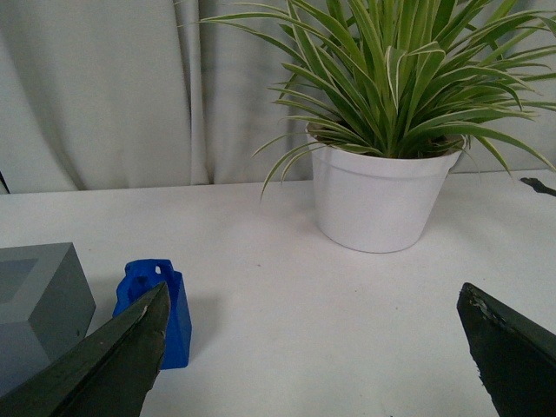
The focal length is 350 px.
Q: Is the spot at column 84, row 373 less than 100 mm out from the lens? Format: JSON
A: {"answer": true}
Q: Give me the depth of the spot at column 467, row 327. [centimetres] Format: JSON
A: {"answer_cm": 9.5}
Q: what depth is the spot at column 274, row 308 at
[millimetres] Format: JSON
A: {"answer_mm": 352}
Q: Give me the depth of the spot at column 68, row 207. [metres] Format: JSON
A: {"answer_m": 0.534}
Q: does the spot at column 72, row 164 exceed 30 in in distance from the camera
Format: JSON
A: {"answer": false}
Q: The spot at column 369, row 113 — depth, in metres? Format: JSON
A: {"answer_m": 0.389}
